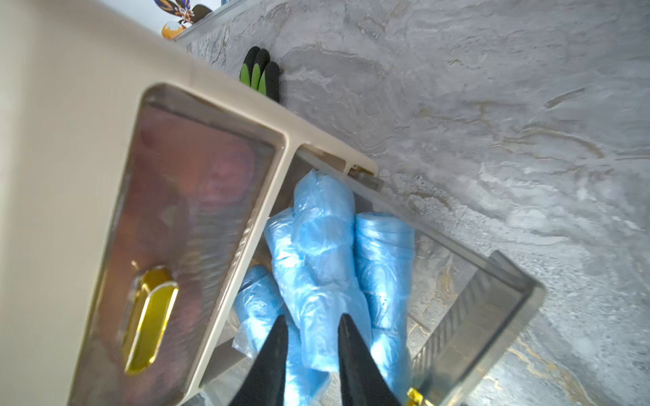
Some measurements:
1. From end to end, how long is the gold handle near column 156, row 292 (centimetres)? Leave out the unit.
4.9
